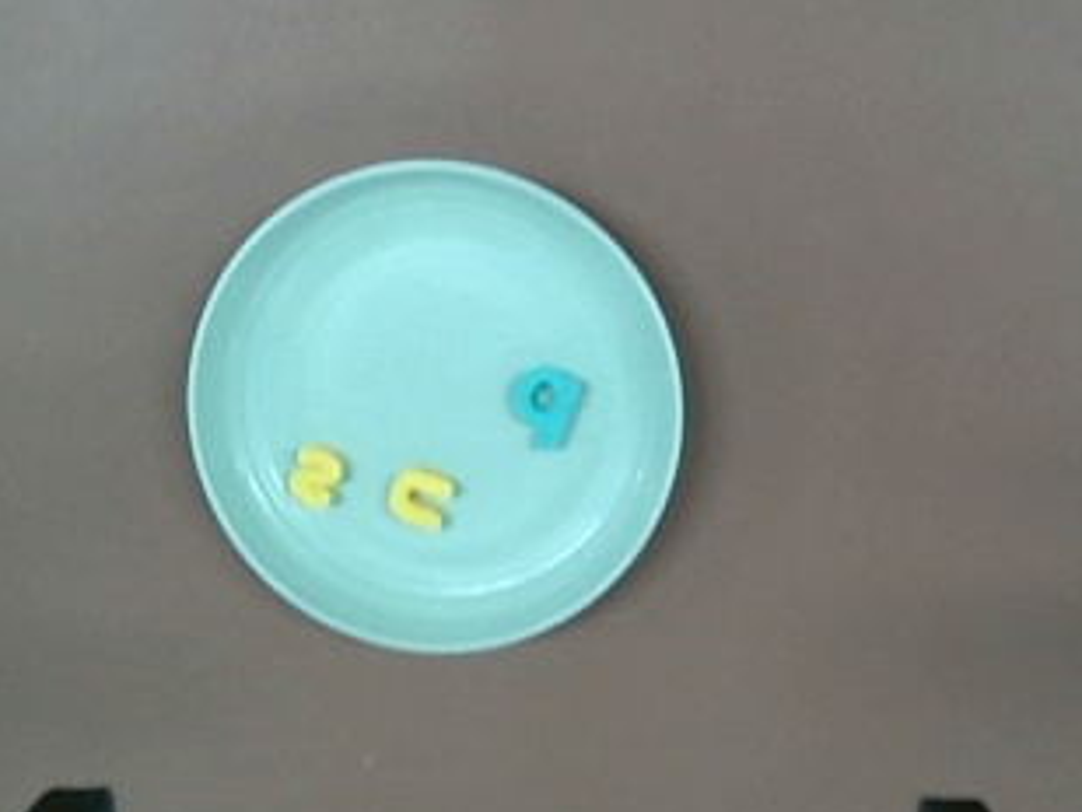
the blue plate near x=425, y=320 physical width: 19.8 cm
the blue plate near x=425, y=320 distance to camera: 55.3 cm
